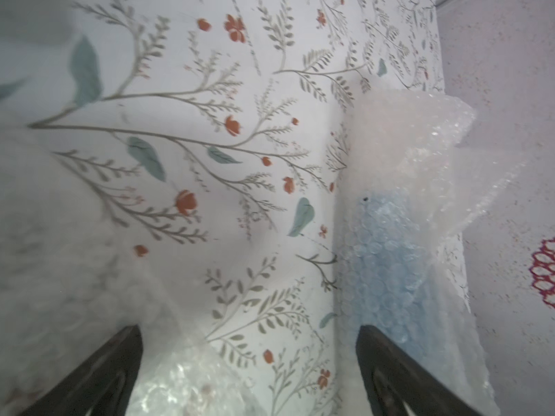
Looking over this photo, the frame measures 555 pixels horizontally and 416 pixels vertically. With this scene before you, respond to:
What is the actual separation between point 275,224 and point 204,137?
0.224ft

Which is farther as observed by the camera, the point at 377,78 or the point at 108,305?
the point at 377,78

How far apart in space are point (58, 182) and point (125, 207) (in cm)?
2.4

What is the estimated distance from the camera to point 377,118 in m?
0.20

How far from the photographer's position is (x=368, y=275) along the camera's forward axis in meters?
0.18

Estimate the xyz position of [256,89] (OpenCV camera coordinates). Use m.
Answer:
(-0.015, -0.074, 0.154)

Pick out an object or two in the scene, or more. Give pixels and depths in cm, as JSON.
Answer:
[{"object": "light blue vase", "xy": [388, 273], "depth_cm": 17.0}]

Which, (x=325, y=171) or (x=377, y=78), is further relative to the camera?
(x=377, y=78)

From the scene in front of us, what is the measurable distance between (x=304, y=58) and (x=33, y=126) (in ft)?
0.59

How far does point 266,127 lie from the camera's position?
0.16m

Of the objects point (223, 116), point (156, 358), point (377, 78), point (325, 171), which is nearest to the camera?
point (156, 358)

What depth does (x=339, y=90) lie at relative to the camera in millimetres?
224

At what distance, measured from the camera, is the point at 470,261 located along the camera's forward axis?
53.0 cm

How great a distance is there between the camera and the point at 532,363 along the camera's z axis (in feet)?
1.59

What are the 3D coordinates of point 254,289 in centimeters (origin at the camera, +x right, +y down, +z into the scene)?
(-1.5, 4.6, 14.1)

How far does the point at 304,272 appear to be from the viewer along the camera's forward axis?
6.75 inches

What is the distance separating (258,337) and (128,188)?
0.11 meters

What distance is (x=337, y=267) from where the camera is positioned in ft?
0.63
